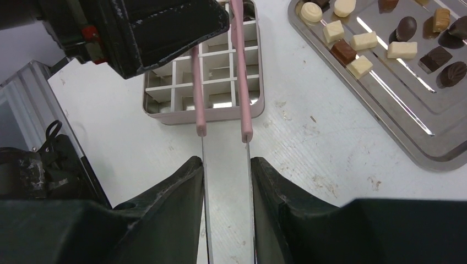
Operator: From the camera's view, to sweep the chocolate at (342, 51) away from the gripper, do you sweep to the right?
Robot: yes
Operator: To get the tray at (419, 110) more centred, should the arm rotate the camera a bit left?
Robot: no
